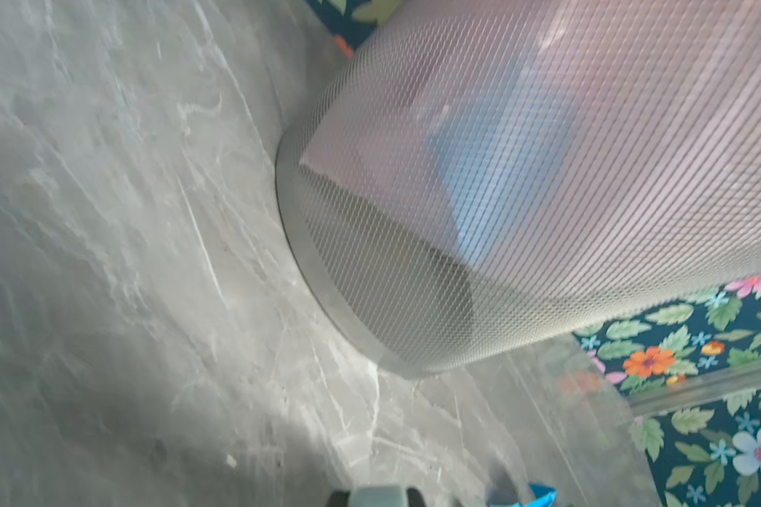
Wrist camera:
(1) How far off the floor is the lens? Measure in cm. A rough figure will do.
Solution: The camera is at 17 cm.
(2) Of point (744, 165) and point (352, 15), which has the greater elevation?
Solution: Point (744, 165) is higher.
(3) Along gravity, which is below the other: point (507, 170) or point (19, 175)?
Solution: Point (19, 175) is lower.
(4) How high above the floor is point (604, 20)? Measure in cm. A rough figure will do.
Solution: Its height is 19 cm.
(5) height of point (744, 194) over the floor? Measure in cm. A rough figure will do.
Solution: It's 20 cm up.
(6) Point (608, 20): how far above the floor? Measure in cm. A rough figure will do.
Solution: Its height is 19 cm.
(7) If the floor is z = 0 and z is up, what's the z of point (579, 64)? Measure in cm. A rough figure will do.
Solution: It's 17 cm up.
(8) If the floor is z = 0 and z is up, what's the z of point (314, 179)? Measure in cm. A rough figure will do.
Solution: Its height is 3 cm.
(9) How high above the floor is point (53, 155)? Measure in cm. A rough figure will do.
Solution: Its height is 0 cm.
